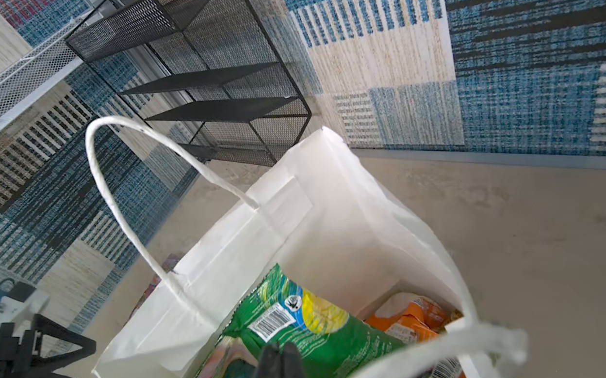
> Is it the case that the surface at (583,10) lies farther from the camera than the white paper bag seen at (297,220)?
Yes.
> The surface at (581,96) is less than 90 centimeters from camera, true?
Yes.
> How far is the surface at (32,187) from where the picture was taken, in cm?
That's 60.6 centimeters.
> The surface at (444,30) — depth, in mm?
That's 420 millimeters.
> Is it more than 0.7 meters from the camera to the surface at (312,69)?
No.
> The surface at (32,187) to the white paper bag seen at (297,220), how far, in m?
That's roughly 0.638 meters.
